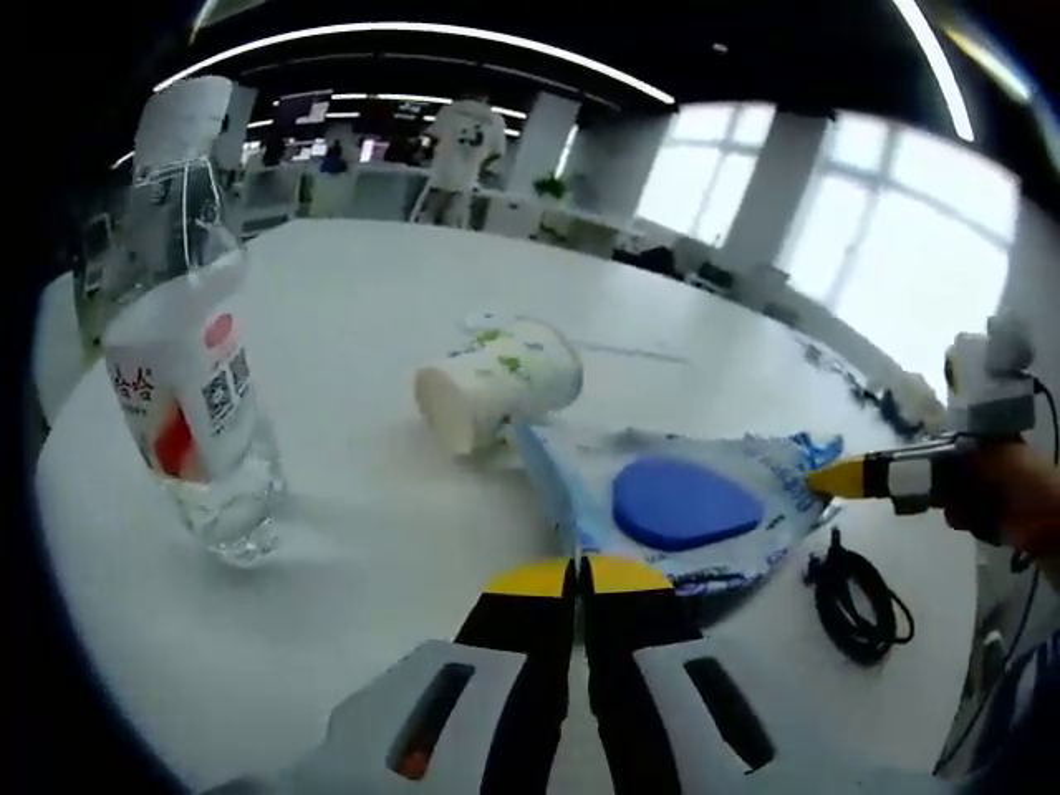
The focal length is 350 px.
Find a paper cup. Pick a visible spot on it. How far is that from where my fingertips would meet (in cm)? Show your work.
Where the fingertips would meet: pixel (557, 543), depth ≈ 12.4 cm
Paper cup: pixel (517, 371), depth ≈ 18.4 cm
Forward = object depth − fingertip depth = 18.4 − 12.4 = 6.0 cm
Right of the fingertips ≈ -2.2 cm
Down from the fingertips ≈ -7.0 cm
Total distance = √(forward² + right² + down²) = √(6.0² + (-2.2)² + (-7.0)²) = 9.5 cm
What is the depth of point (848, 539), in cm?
23.1
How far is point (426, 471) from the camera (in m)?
0.179
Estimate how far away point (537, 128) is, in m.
4.250
